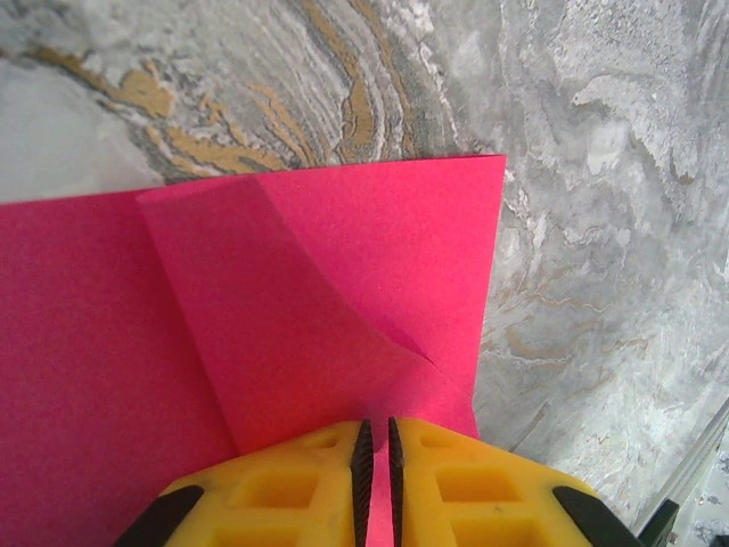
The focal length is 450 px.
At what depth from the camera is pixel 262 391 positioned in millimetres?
74

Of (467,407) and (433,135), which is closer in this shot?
(433,135)

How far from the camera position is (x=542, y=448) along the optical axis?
164 millimetres

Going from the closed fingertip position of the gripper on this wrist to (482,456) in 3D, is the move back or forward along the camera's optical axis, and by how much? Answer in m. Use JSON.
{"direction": "back", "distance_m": 0.022}

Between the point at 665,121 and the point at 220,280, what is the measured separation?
161 millimetres

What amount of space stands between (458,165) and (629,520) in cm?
35.0

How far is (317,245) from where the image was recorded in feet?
0.237

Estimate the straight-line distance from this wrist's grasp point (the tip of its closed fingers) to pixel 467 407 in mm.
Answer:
33

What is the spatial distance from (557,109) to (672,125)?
0.082 meters

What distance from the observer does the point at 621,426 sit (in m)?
0.228

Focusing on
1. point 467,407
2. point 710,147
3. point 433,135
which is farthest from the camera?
point 710,147

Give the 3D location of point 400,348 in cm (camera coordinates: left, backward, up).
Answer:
(-0.6, -9.2, -1.5)

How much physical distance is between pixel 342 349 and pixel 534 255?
0.064 m

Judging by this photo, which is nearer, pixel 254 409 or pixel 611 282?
pixel 254 409

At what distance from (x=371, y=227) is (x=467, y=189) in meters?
0.024

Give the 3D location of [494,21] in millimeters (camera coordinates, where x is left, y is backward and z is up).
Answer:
(-24, -84, 48)

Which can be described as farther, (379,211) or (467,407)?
(467,407)

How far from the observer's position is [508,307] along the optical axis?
0.386 feet

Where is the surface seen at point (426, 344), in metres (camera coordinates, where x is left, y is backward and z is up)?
(-0.012, -0.098, -0.015)

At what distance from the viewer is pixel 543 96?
10.1 cm

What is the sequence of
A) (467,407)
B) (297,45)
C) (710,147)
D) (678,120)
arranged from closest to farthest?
(297,45)
(467,407)
(678,120)
(710,147)

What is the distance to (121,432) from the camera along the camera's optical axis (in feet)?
0.199

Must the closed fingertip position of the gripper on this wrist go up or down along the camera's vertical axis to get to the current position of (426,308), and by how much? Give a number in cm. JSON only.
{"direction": "up", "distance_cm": 2.8}

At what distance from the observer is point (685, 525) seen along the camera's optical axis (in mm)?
578

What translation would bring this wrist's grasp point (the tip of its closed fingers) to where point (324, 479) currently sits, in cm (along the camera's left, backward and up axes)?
(0.8, 2.8, 0.5)

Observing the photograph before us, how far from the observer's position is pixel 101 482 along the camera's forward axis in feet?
0.201
